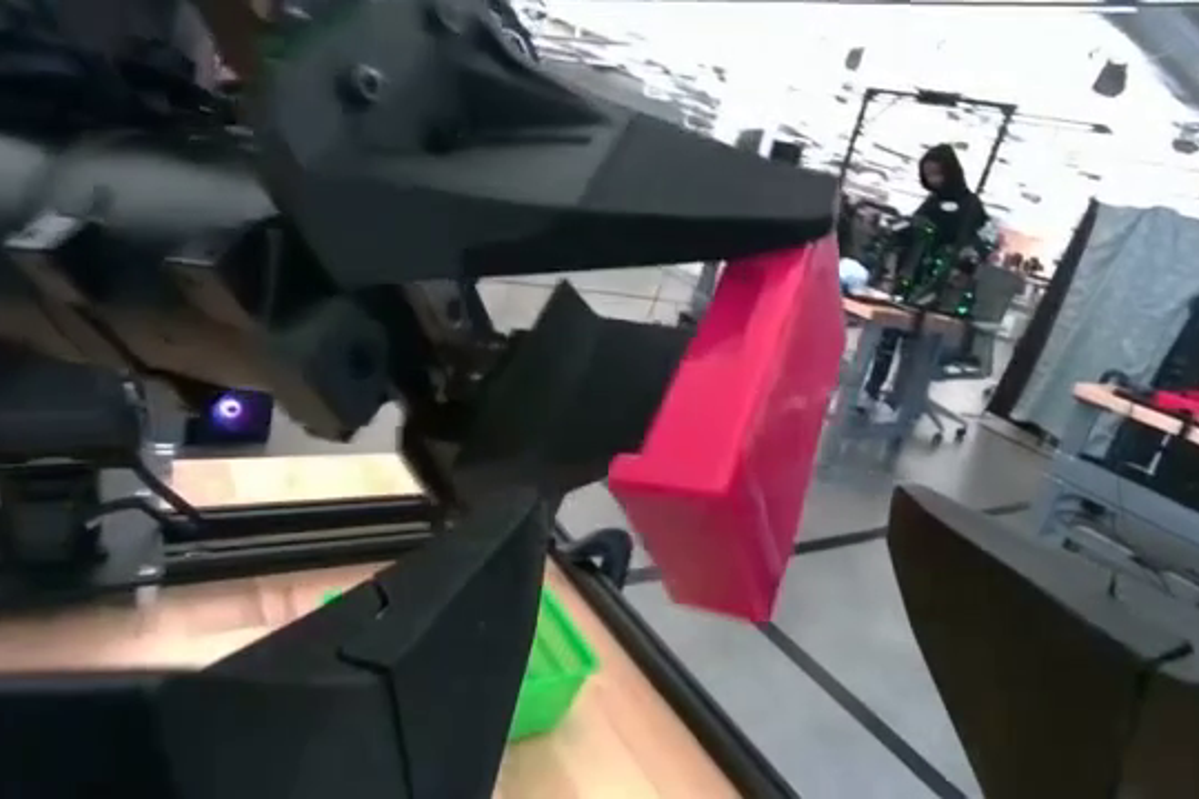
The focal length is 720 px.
### Of the two, the red basket at pixel column 713, row 484 and the green basket at pixel column 560, row 669, which one is farther back?
green basket

### how long is the red basket at pixel column 713, row 484 actually, not in the image
(Unit: inches)
2.1

